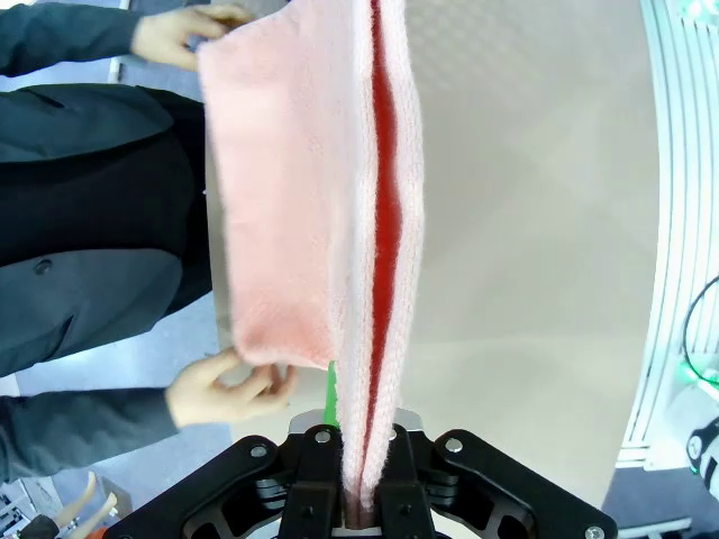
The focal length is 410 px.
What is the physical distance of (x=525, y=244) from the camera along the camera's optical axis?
17.61 inches

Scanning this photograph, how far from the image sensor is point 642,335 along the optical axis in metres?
0.426

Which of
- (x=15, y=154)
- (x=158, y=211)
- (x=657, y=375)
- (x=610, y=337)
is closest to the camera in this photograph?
(x=15, y=154)

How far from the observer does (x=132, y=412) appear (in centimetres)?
38.6

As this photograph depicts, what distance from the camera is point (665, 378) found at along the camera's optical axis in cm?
55.6

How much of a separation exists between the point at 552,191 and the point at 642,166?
12.6 cm

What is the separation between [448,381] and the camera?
50.1cm

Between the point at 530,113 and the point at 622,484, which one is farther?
the point at 622,484

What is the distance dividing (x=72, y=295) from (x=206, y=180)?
24.5cm

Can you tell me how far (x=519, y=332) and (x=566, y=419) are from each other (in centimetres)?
14.6

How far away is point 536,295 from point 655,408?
1.333 feet

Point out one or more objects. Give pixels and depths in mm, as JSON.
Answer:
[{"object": "towel", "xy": [303, 168], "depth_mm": 454}]

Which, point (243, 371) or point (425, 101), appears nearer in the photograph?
point (425, 101)

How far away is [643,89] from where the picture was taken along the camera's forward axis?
14.65 inches

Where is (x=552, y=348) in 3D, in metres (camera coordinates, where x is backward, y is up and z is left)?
(-0.460, -0.090, -0.240)

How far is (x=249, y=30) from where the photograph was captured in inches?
16.29

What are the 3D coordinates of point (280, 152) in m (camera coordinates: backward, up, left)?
(-0.456, 0.145, 0.091)

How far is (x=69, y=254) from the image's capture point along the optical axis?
354 mm
